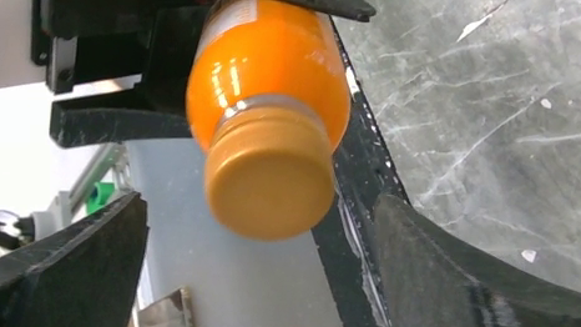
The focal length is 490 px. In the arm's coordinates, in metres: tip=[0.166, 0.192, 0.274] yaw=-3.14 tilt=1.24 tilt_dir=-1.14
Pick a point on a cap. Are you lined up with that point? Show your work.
Cap: pixel (269, 180)
Spot straight below the gripper: (261, 203)
Gap right in the image: about 0.009 m
Gap up in the image: about 0.006 m
Image right, in the arm's axes = (cos(yaw), sin(yaw)) = (cos(-3.14), sin(-3.14)) = (-1.000, -0.002)
Image up, in the arm's axes = (-sin(yaw), cos(yaw)) = (0.002, -1.000)
Move = gap right * image right + gap up * image up = 0.009 * (-1.000, -0.002) + 0.006 * (0.002, -1.000) = (-0.009, -0.006) m
New position = tip + move = (0.166, 0.192) + (-0.009, -0.006) = (0.157, 0.186) m
Distance to move = sqrt((-0.009)^2 + (-0.006)^2) = 0.011 m
Lined up (within 0.02 m)? 0.011 < 0.02, so yes
